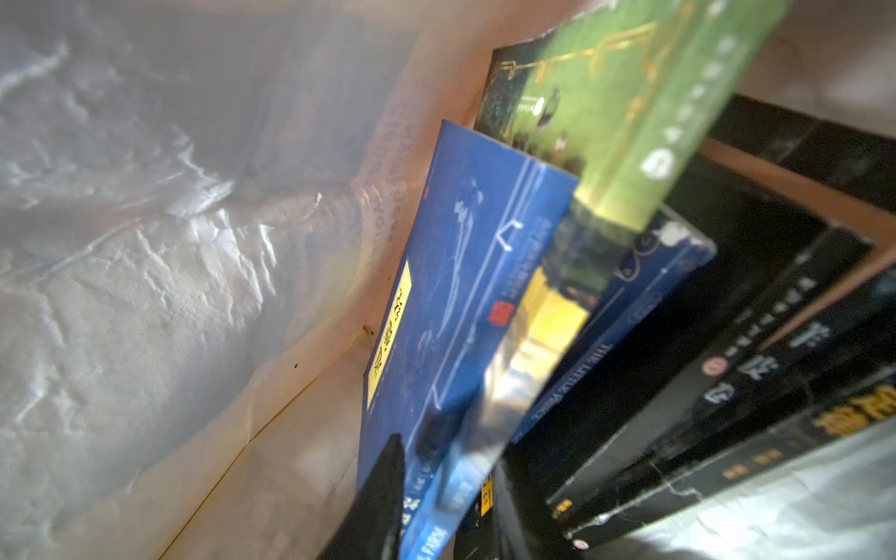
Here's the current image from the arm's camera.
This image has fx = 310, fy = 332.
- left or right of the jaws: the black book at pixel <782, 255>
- right
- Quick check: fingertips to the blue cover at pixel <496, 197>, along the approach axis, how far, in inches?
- 1.0 inches
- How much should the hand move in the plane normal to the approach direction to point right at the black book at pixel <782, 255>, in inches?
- 3.7 inches right, 2.1 inches up
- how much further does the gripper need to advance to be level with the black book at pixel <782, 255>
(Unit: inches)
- 0.7 inches
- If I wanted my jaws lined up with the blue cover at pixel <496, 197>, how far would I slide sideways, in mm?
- 14 millimeters right
